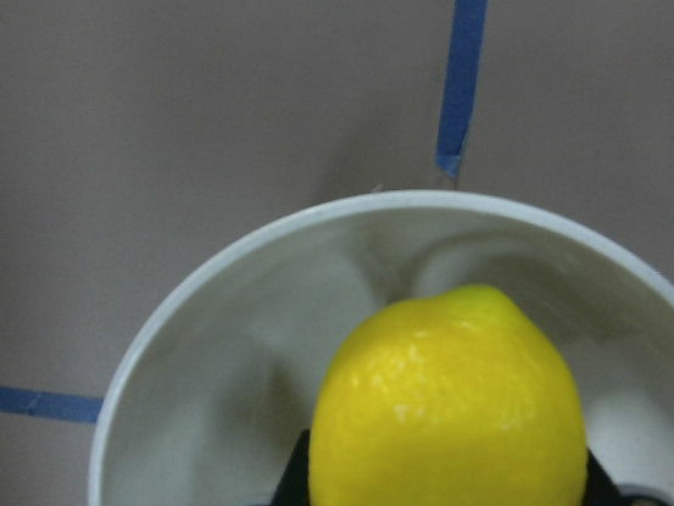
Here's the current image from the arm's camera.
Is the bowl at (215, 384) leftwards compared to the claw? Reply YES or NO. Answer: YES
Tell the distance of the fingers tips to the lemon. Answer: about 2.1 inches
